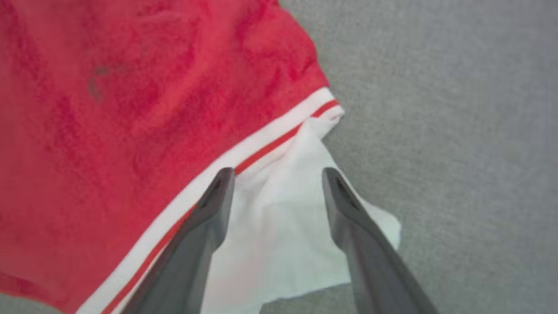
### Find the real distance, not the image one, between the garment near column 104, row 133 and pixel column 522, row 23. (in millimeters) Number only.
286

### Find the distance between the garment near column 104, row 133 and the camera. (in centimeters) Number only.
12.4

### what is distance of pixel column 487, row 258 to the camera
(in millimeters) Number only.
140

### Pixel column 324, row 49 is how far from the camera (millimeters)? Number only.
146

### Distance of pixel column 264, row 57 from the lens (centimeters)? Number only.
14.0

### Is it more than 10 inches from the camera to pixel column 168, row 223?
No.

